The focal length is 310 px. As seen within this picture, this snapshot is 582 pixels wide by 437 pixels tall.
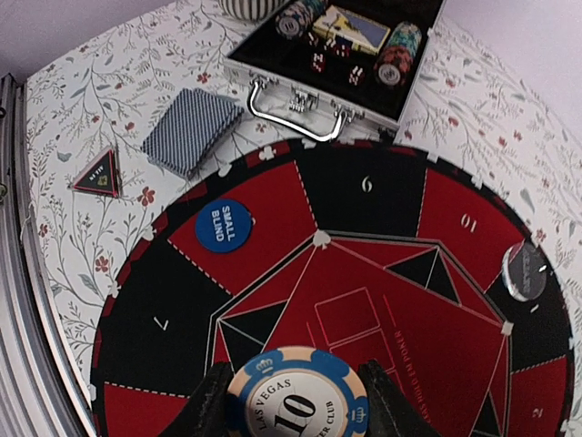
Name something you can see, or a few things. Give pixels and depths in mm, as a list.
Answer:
- round mat [382, 196]: 279 mm
- small black triangle marker [98, 173]: 275 mm
- blue button [223, 226]: 259 mm

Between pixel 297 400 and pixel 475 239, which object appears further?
pixel 475 239

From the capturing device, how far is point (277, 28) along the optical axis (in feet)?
1.157

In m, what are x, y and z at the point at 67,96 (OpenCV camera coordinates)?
(-0.308, -0.163, 0.326)

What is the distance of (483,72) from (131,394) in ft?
1.927

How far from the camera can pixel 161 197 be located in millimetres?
274

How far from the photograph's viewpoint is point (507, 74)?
0.386 m

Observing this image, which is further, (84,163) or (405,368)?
(84,163)

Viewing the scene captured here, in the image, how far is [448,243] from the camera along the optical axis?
26.5 centimetres

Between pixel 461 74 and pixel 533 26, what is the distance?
6.58 inches

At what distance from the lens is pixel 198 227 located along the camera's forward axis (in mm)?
258

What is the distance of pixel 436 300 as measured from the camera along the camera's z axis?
244 mm

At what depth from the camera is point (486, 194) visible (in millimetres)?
289

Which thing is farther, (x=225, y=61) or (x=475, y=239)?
(x=225, y=61)

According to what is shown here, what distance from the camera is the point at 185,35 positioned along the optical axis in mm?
372

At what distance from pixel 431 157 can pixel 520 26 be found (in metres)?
0.324

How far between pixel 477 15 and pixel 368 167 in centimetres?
40.0

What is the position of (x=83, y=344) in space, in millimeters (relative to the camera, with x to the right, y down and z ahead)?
(-185, 113, 215)
